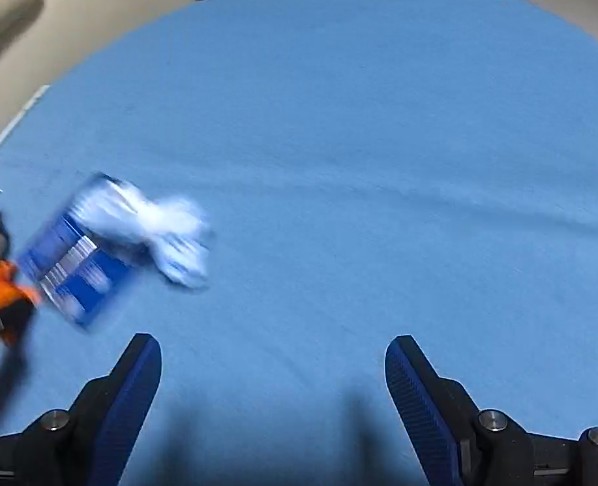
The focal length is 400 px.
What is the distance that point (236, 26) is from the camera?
1.453ft

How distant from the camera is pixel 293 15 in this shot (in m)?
0.42

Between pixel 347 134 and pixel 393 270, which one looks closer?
pixel 393 270

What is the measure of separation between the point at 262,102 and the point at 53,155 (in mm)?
250

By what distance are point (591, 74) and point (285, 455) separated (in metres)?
0.36

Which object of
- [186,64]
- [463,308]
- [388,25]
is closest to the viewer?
[463,308]

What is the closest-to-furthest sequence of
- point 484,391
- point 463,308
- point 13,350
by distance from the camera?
point 484,391, point 463,308, point 13,350

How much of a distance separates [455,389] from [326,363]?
98 mm

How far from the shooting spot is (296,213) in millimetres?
239

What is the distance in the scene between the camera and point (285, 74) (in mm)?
338

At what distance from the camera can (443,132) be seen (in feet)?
0.82

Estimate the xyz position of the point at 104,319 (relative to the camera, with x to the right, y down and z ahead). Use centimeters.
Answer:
(-12.1, 4.9, 22.7)

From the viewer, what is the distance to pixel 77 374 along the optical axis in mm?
207

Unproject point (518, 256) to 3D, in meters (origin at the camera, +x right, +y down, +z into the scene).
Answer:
(0.114, 0.007, 0.186)

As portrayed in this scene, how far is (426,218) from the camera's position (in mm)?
214

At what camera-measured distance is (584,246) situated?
0.578ft

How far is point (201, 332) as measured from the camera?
0.21 m

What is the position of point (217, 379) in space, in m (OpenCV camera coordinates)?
(-0.040, 0.068, 0.188)

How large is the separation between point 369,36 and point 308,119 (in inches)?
5.35

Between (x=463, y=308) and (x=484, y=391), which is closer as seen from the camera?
(x=484, y=391)

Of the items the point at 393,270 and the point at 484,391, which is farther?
the point at 393,270

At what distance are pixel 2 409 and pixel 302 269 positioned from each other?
0.744 ft

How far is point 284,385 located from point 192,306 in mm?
73
